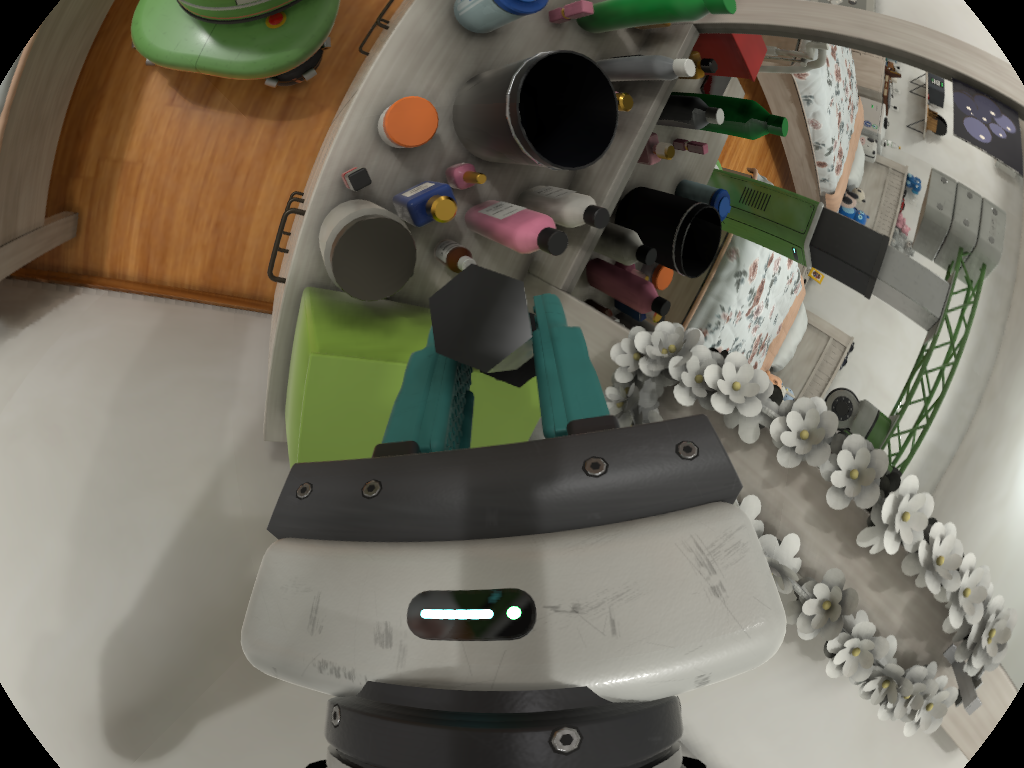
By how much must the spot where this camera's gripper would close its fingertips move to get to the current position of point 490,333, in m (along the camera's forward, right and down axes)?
(-0.059, -0.001, 0.010)

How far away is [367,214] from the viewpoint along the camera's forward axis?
282mm

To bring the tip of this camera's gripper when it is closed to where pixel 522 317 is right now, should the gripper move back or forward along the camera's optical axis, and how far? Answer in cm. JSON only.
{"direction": "back", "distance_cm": 5.9}

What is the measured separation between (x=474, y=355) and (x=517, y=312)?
1.6 cm

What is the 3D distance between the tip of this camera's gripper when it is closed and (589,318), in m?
0.32

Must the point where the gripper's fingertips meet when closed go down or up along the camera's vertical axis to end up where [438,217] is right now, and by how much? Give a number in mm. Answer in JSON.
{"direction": "up", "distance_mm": 140}

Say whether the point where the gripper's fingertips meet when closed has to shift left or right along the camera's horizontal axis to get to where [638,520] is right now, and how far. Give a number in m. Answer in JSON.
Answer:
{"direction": "right", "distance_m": 0.025}

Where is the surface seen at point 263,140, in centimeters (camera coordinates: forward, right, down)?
(66.8, -70.2, -68.8)

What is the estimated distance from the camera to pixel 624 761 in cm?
2.3

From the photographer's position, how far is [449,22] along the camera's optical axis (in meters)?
0.27

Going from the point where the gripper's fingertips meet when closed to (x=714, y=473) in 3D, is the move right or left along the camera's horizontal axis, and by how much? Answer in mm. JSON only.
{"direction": "right", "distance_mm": 40}

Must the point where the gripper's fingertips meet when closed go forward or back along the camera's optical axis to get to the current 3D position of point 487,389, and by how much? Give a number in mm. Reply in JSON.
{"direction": "forward", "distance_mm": 222}

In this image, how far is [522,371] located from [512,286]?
13.3cm

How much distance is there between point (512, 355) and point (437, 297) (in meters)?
0.03

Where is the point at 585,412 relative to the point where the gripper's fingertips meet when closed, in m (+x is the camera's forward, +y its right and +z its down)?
(-0.067, 0.022, 0.030)

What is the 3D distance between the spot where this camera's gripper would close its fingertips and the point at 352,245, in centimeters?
20.3

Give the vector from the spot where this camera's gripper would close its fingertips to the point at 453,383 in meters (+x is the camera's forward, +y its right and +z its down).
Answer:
(-0.043, -0.013, 0.023)

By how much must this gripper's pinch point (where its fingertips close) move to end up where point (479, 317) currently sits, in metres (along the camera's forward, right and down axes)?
(-0.059, -0.004, 0.006)

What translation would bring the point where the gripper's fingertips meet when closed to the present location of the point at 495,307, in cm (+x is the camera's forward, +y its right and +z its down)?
(-5.9, 0.0, 0.3)

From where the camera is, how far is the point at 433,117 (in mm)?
303
